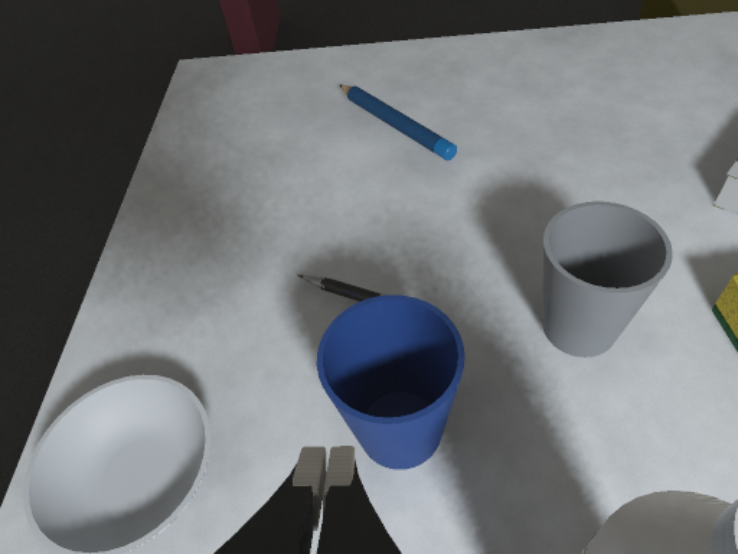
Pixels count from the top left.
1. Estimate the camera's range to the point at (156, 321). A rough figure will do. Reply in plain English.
It's roughly 41 cm from the lens.
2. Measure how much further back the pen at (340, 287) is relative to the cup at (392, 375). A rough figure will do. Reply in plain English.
6 cm, approximately.
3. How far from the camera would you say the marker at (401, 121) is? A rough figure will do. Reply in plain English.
50 cm, roughly.
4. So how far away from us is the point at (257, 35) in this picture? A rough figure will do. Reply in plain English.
189 cm or so.
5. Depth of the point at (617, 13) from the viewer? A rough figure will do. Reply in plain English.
204 cm or so.
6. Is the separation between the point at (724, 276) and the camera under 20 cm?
no
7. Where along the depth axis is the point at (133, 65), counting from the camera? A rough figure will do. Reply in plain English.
215 cm from the camera.
